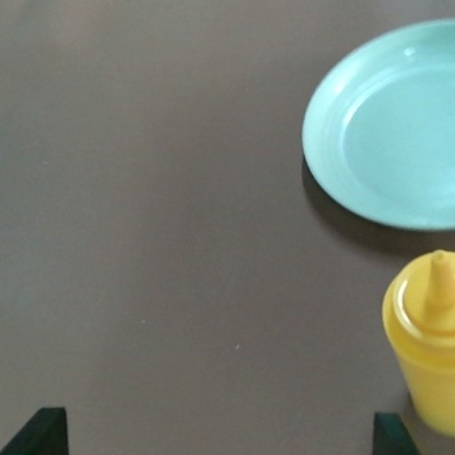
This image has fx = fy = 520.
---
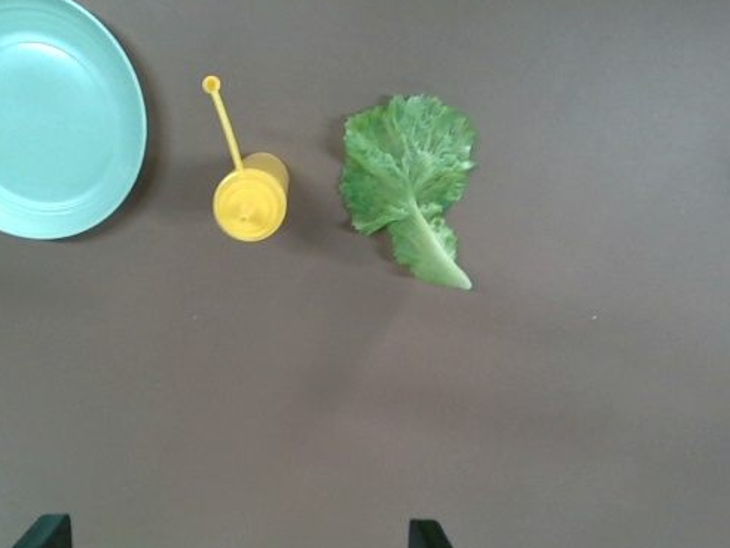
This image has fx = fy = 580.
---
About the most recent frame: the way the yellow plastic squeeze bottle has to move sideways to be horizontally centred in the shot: right.
